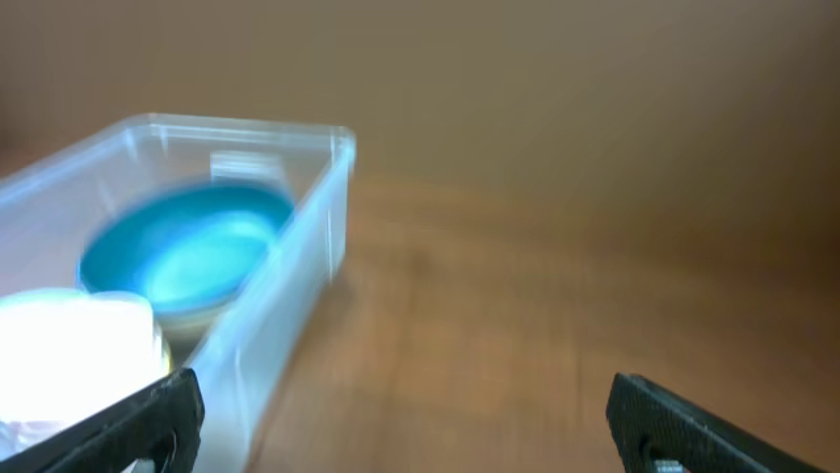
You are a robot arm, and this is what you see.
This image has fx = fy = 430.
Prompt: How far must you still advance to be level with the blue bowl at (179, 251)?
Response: The blue bowl at (179, 251): 33.9cm.

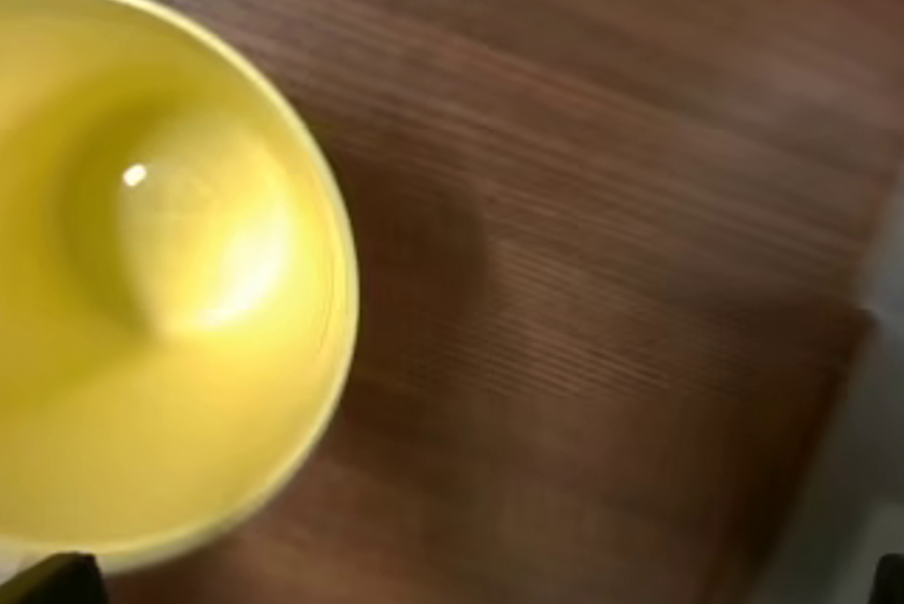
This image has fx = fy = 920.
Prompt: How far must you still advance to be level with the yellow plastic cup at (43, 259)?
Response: The yellow plastic cup at (43, 259): 9.3cm.

